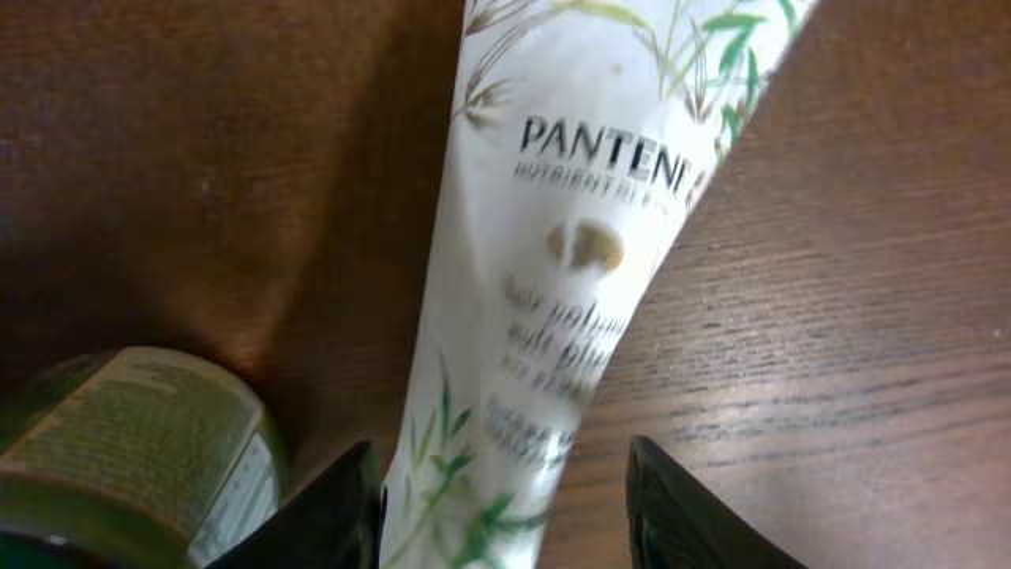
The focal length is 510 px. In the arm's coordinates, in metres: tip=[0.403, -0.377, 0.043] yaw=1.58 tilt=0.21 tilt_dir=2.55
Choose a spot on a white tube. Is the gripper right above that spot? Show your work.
White tube: pixel (608, 87)
Spot straight below the gripper: (503, 467)
Offset right in the picture: about 0.018 m
Offset up in the picture: about 0.067 m
Picture right, in the arm's axes = (cos(yaw), sin(yaw)) = (cos(1.58), sin(1.58)) = (-0.009, 1.000)
Picture up, in the arm's axes = (-sin(yaw), cos(yaw)) = (-1.000, -0.009)
Move = offset right * picture right + offset up * picture up = 0.018 * (-0.009, 1.000) + 0.067 * (-1.000, -0.009) = (-0.067, 0.017) m
Goal = tip + move = (0.403, -0.377) + (-0.067, 0.017) = (0.336, -0.360) m
Distance to move = sqrt((-0.067)^2 + 0.017^2) = 0.069 m
Lined up (within 0.02 m)? 0.069 >= 0.02, so no
